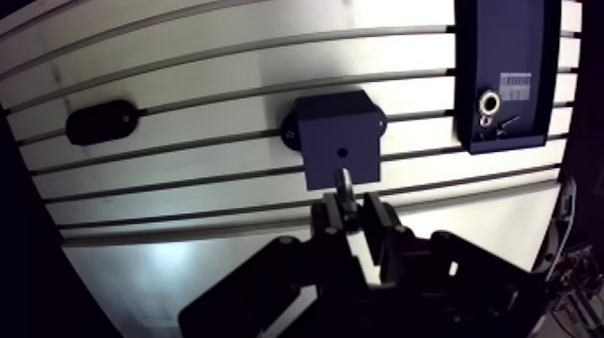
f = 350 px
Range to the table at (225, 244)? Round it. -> About 45 cm
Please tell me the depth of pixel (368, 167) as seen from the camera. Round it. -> About 33 cm
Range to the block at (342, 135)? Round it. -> About 31 cm
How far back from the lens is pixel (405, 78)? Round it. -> About 36 cm
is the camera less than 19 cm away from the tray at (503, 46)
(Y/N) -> N
